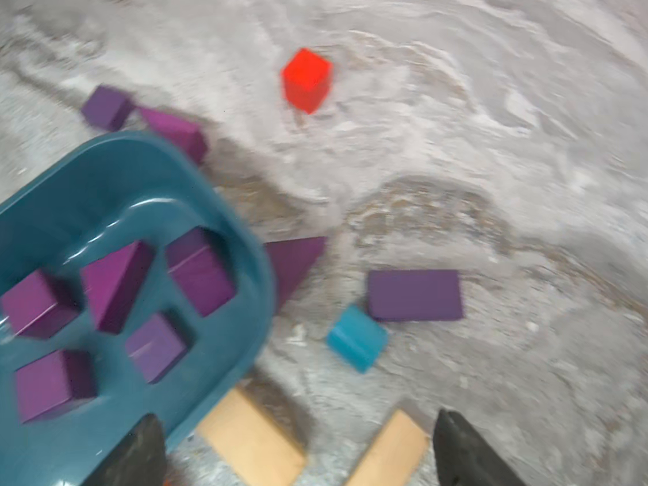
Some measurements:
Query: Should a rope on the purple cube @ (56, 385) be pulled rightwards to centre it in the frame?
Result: Yes.
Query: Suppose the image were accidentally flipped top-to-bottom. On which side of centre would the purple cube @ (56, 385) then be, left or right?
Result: Left.
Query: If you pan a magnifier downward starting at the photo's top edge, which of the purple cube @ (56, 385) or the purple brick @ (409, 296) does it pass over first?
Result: The purple brick.
